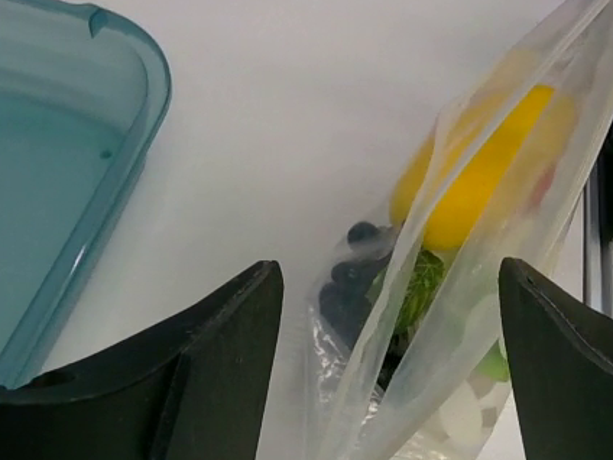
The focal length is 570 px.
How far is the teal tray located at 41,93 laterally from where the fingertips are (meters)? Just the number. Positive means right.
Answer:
-0.274
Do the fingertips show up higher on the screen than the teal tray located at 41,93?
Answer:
no
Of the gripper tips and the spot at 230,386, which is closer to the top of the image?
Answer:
the gripper tips
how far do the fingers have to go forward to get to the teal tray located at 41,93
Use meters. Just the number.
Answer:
0.265
